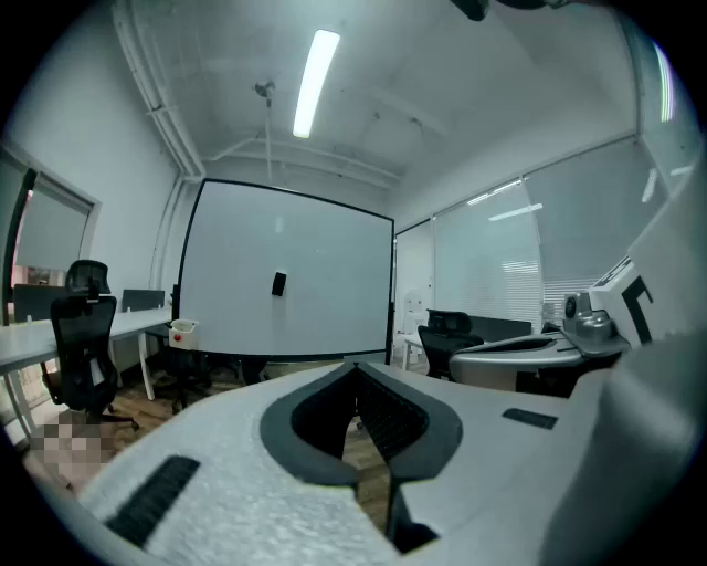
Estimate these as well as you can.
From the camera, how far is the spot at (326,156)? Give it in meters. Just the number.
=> 2.602
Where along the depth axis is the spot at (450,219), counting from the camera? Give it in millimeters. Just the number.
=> 2035
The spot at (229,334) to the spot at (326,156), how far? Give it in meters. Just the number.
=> 3.197
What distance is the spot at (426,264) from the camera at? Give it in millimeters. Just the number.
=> 2510
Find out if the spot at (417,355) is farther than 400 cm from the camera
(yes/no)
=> No
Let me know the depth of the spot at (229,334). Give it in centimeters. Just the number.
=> 66.9
